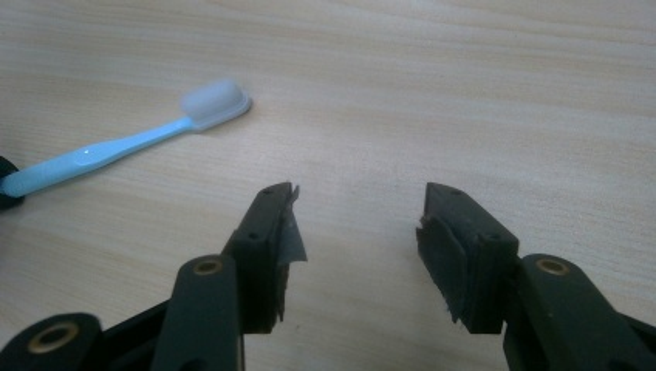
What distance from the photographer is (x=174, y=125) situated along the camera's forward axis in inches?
6.08

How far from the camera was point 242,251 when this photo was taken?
7.1 centimetres

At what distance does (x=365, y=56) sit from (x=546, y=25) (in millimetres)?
76

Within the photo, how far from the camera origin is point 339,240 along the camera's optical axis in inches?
5.15

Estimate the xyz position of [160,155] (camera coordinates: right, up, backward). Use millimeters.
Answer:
(-78, 14, -155)

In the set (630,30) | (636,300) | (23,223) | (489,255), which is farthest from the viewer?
(23,223)

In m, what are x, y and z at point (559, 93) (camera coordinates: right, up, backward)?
(0.091, 0.036, -0.131)

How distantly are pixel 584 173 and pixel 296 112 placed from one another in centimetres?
11.4

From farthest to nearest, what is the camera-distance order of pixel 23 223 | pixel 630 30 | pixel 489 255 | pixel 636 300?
1. pixel 23 223
2. pixel 630 30
3. pixel 636 300
4. pixel 489 255

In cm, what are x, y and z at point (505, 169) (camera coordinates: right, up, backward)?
(6.7, 0.6, -12.7)

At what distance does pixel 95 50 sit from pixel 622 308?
259mm

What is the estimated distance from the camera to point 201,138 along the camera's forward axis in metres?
0.154

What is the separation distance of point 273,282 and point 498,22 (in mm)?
144

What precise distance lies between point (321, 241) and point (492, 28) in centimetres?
11.6

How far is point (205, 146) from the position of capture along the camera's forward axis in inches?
6.01

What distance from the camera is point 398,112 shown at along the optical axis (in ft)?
0.462

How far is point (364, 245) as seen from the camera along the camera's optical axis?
129mm

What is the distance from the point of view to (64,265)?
148mm

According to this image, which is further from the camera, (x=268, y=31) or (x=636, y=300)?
(x=268, y=31)

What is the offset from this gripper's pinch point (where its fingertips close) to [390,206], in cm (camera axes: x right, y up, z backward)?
(1.6, -0.2, -1.9)

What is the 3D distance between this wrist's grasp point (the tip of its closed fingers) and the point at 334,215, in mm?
23

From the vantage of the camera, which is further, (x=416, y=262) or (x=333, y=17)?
(x=333, y=17)

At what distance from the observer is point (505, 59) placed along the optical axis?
13.9 centimetres

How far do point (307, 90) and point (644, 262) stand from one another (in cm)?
13.9

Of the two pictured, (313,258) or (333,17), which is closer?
(313,258)

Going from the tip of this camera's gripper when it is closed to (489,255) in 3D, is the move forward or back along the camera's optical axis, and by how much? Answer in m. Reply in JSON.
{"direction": "back", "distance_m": 0.044}

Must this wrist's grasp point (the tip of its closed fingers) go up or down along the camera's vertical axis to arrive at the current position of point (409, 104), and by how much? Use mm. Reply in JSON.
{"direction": "up", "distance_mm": 40}
